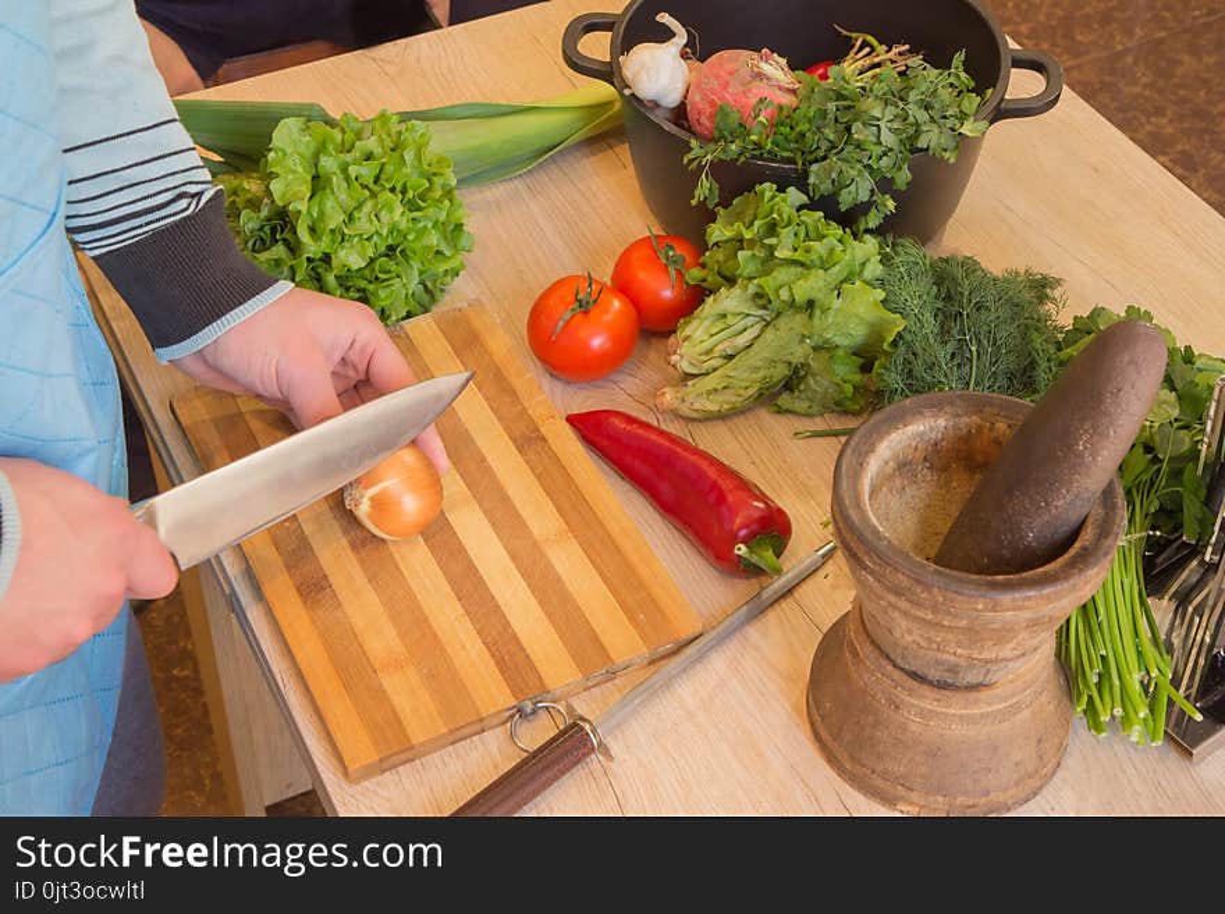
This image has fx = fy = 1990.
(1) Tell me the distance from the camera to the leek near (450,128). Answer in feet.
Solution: 4.8ft
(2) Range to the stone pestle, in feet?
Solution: 3.3ft
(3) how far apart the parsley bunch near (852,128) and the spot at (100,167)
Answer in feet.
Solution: 1.6ft
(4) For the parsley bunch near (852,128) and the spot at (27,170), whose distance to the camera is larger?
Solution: The parsley bunch near (852,128)
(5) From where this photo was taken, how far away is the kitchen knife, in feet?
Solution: 3.9ft
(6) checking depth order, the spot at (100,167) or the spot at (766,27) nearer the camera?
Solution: The spot at (100,167)
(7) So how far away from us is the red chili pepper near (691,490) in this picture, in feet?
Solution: 4.2ft
